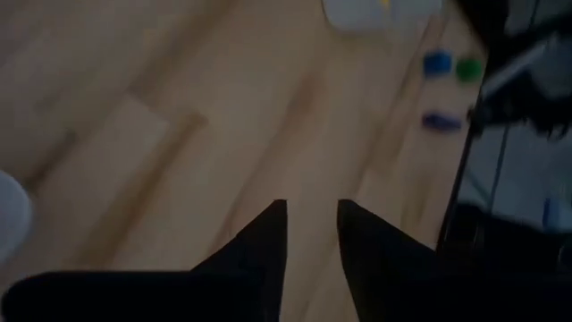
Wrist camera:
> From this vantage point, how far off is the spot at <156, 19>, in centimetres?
26.3
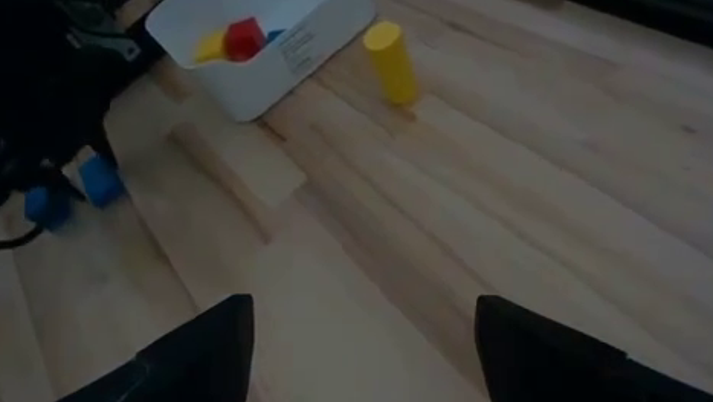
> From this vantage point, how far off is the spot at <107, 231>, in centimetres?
45.7
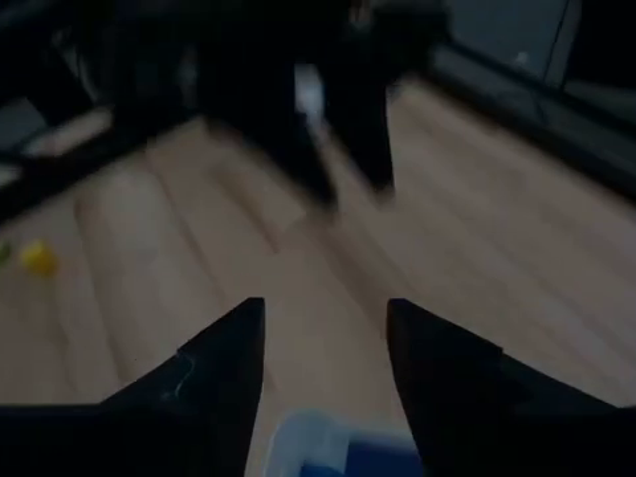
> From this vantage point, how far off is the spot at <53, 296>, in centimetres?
52.2
